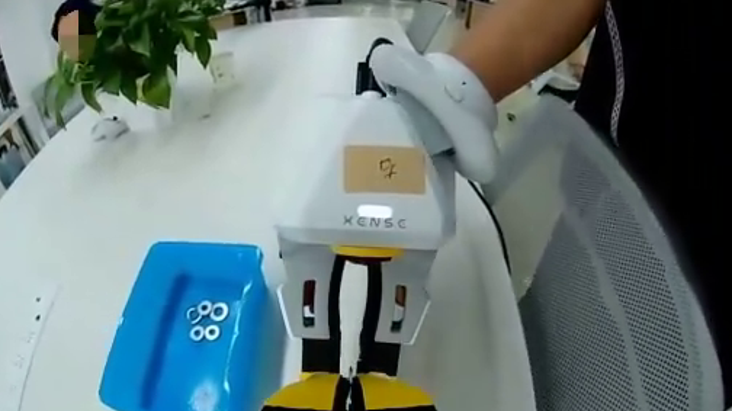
When you look at this photo, can you tell me which of the two, the blue container or the tan sticker at (x=373, y=169), is positioned farther away from the camera that took it?
The blue container, it's more distant.
How much distance lies between the blue container at (x=202, y=391) and the tan sticker at (x=373, y=169), point to point in metres? Round it.
Roughly 0.24 m.
